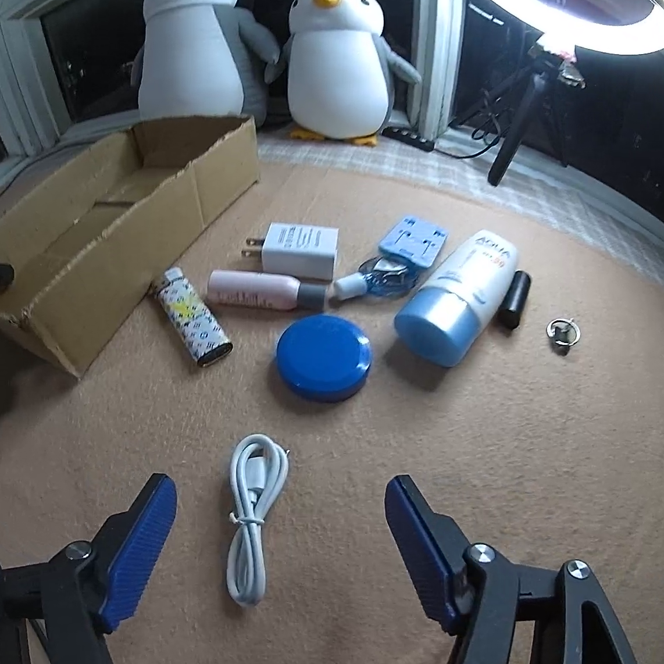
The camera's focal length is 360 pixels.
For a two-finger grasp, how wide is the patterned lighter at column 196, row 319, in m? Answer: Best guess: 0.023 m.
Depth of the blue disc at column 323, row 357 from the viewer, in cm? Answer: Looks like 18.2 cm.
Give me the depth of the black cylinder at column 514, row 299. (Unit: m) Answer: I'd say 0.196 m.
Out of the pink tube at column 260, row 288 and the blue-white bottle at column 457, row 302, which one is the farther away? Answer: The pink tube lies farther out.
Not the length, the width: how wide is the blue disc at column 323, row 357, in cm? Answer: 5.0 cm wide.
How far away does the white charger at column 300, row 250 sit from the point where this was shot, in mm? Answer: It's 212 mm away.
